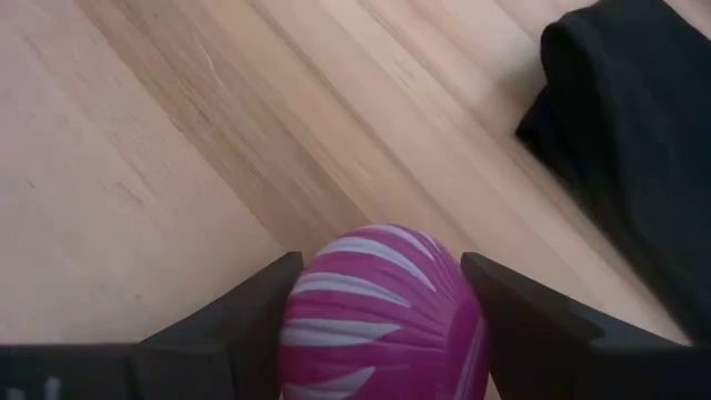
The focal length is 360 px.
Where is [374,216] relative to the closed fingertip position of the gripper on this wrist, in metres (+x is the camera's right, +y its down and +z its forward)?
(-0.004, -0.014, 0.009)

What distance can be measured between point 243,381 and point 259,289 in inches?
0.79

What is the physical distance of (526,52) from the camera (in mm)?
154

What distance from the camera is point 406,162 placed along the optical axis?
12.6 centimetres

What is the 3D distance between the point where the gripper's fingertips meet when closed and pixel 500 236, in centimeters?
4.6

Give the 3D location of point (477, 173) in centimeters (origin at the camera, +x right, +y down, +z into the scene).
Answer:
(4.5, -1.0, 13.2)

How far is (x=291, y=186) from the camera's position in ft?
0.372

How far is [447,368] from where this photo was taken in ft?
0.243

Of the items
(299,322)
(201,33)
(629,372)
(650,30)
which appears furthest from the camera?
(650,30)

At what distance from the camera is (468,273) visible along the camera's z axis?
0.100 meters

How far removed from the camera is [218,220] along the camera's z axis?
0.105m

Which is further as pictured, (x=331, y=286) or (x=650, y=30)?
(x=650, y=30)

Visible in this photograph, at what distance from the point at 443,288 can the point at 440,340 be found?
1.2 cm

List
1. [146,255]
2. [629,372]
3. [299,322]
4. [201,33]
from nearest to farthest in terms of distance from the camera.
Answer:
[629,372], [299,322], [146,255], [201,33]

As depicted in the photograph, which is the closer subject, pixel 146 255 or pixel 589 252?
pixel 146 255

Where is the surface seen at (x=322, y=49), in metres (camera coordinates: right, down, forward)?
(-0.011, -0.055, 0.129)

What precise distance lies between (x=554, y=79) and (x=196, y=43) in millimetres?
125

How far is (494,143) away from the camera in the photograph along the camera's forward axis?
13.7 centimetres

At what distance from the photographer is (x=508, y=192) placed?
13.3cm

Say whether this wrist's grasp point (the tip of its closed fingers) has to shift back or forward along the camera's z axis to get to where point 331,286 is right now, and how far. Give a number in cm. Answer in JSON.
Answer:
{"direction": "back", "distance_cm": 3.0}

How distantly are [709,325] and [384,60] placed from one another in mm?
155

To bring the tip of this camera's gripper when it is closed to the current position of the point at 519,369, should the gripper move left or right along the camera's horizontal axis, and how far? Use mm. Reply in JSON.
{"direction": "right", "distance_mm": 25}

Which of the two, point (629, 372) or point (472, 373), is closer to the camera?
point (629, 372)

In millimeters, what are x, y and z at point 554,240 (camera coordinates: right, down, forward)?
(75, 14, 133)

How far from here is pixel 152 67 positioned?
0.112 meters

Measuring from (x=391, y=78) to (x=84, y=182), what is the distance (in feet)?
0.338

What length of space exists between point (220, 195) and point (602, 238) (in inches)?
5.55
